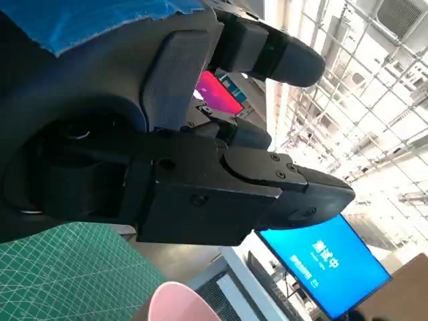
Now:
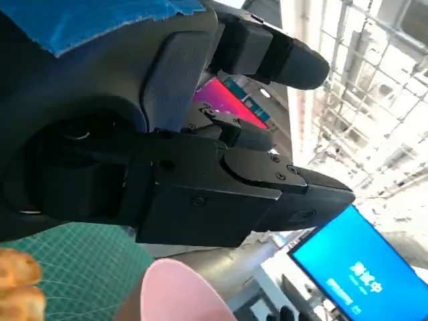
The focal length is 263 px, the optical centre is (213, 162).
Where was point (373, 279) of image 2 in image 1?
[331, 255]
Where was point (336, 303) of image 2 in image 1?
[298, 278]
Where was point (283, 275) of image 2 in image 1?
[249, 252]
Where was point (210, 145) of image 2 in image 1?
on the gripper
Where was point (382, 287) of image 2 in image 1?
[338, 263]
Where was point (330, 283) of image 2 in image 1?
[293, 259]
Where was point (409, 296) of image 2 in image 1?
[361, 271]
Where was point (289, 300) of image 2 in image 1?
[254, 275]
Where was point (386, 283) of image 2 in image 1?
[343, 260]
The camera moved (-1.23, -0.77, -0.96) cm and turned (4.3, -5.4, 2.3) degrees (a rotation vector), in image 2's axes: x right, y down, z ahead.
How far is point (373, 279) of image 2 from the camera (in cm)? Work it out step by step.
Same point in image 1: (331, 255)
Lens distortion: small
With the camera's turn undone = (331, 255) rotated by (-4.3, 5.4, -2.3) degrees = (371, 277)
Parallax in x = 371 − 373 = -2 px, too small to triangulate
Depth by eye ≈ 109.1 cm
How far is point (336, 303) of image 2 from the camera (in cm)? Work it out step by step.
Same point in image 1: (298, 278)
Lens distortion: small
With the camera's turn undone = (298, 278) rotated by (-4.3, 5.4, -2.3) degrees = (336, 303)
Parallax in x = 336 − 336 = 0 px, too small to triangulate
Depth by eye ≈ 108.4 cm
